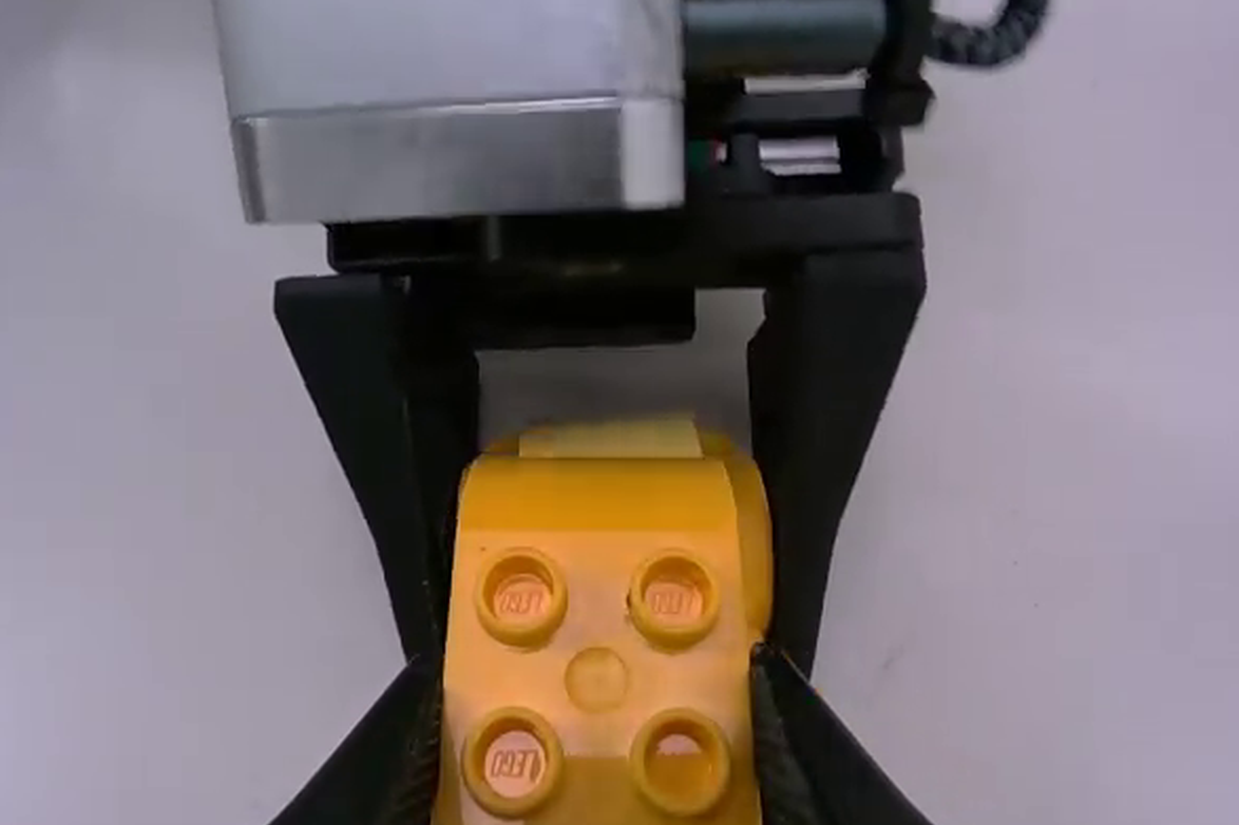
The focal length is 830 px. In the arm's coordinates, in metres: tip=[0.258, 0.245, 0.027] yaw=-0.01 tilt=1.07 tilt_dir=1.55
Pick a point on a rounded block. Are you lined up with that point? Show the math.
Rounded block: at (602, 676)
Going straight down, the gripper lands at: (595, 697)
Gap right in the image ≈ 0.001 m
Gap up in the image ≈ -0.001 m
Image right, in the arm's axes = (cos(yaw), sin(yaw)) = (cos(-0.01), sin(-0.01)) = (1.000, -0.010)
Image up, in the arm's axes = (-sin(yaw), cos(yaw)) = (0.010, 1.000)
Move = gap right × image right + gap up × image up = 0.001 × (1.000, -0.010) + (-0.001) × (0.010, 1.000) = (0.001, -0.001) m
Target = tip + move = (0.258, 0.245) + (0.001, -0.001) = (0.259, 0.244) m
Length of the move = √(0.001² + (-0.001)²) = 0.001 m
Lined up (within 0.02 m)? 0.001 < 0.02, so yes
